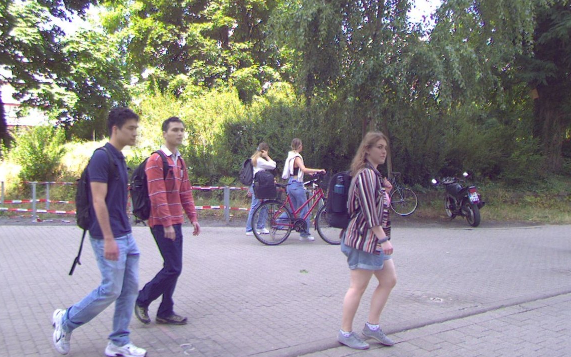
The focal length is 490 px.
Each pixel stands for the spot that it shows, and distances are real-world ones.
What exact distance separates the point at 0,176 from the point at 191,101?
254 inches

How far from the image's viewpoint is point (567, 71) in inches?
637

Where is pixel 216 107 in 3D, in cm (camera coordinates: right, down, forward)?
(-239, -234, 1667)

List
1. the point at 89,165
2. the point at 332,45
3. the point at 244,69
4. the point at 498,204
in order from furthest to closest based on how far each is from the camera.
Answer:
the point at 244,69, the point at 498,204, the point at 332,45, the point at 89,165

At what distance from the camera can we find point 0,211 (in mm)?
10220

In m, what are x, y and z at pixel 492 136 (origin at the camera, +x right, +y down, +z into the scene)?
(6.18, -1.24, 15.34)

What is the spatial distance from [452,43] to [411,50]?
806mm

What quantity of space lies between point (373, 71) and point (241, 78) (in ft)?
38.6

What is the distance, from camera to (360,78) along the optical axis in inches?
402

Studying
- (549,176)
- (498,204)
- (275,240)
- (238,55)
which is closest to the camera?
(275,240)

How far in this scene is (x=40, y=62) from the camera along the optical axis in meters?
17.2

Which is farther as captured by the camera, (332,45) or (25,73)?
(25,73)

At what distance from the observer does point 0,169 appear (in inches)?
511

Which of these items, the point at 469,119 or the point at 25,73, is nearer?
the point at 25,73

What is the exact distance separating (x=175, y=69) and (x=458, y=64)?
16.6 metres

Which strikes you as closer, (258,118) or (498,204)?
(498,204)

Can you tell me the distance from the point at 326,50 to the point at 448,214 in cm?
506

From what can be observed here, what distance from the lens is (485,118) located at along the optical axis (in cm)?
1608

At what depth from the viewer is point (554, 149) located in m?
17.3

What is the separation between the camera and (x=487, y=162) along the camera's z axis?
51.6 feet

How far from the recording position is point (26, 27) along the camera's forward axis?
43.8ft

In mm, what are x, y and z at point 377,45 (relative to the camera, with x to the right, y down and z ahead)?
(1869, -2624, 10255)

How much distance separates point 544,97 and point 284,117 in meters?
8.53
